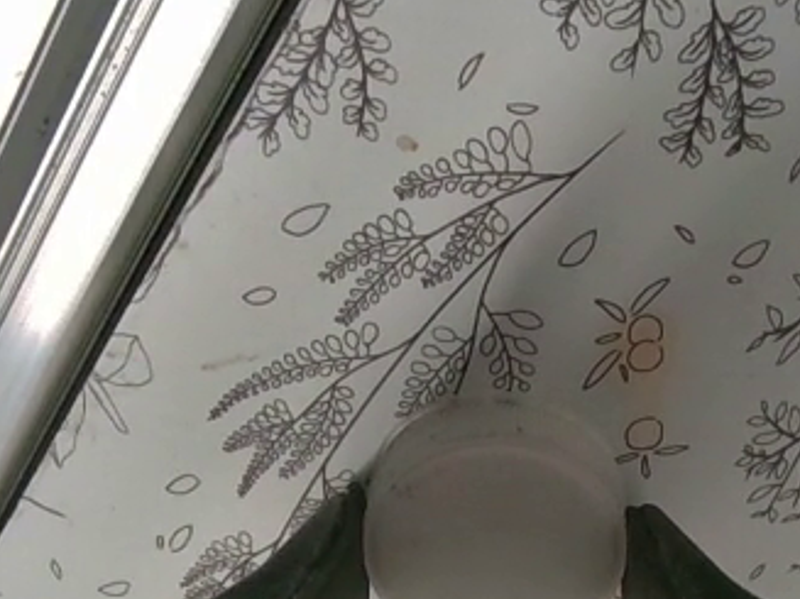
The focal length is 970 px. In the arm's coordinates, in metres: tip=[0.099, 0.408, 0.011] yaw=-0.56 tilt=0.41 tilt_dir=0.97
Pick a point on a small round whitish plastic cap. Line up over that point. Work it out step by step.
Small round whitish plastic cap: pixel (488, 480)
Spot straight below the gripper: (500, 520)
Offset right in the picture ≈ -0.002 m
Offset up in the picture ≈ 0.014 m
Picture right, in the arm's axes = (cos(yaw), sin(yaw)) = (cos(-0.56), sin(-0.56)) = (0.847, -0.531)
Picture up, in the arm's axes = (-sin(yaw), cos(yaw)) = (0.531, 0.847)
Move = offset right × picture right + offset up × picture up = -0.002 × (0.847, -0.531) + 0.014 × (0.531, 0.847) = (0.006, 0.013) m
New position = tip + move = (0.099, 0.408) + (0.006, 0.013) = (0.105, 0.421) m
Distance to move = √(0.006² + 0.013²) = 0.014 m
Lined up to begin with (within 0.02 m)? 0.014 < 0.02, so yes
